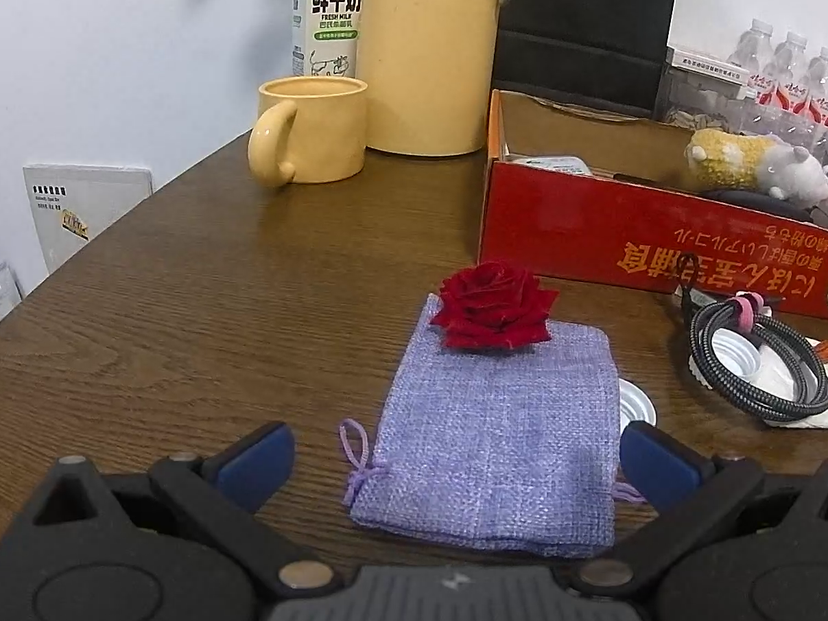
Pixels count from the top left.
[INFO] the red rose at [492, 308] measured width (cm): 5
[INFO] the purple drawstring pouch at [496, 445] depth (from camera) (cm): 19
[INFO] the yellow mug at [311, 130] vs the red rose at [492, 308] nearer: red rose
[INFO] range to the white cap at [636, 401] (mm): 214
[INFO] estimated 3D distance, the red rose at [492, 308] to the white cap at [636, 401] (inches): 3
